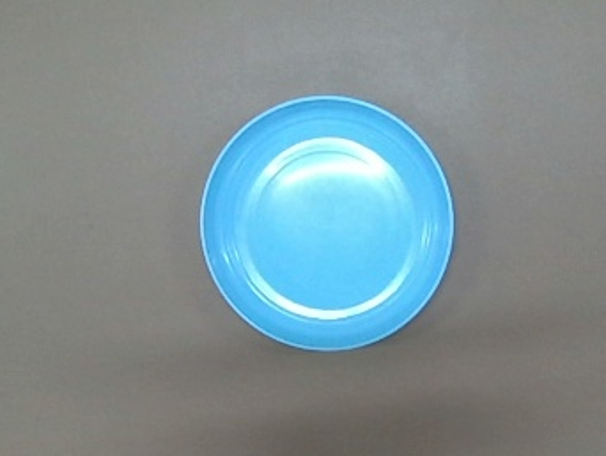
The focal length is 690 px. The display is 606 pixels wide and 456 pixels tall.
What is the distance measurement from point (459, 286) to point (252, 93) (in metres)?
0.227

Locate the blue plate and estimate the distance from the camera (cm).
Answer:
(325,245), 55.6 cm

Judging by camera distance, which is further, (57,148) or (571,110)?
(57,148)

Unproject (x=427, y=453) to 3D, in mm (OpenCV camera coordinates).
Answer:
(107, 192, 564)

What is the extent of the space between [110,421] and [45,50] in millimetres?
310

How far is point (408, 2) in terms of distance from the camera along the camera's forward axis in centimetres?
54.8

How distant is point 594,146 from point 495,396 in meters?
0.217

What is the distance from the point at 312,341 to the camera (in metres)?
0.549

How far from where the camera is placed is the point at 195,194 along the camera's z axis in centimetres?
57.2

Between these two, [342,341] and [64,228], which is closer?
[342,341]

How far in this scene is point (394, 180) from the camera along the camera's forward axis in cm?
54.9

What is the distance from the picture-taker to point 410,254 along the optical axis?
0.549m

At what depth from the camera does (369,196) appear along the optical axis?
1.808ft

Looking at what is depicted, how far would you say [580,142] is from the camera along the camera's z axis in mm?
542

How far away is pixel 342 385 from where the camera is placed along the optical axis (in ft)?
1.864

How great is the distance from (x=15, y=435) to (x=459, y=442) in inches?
15.25

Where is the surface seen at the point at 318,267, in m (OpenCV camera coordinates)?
(0.013, 0.032, 0.557)
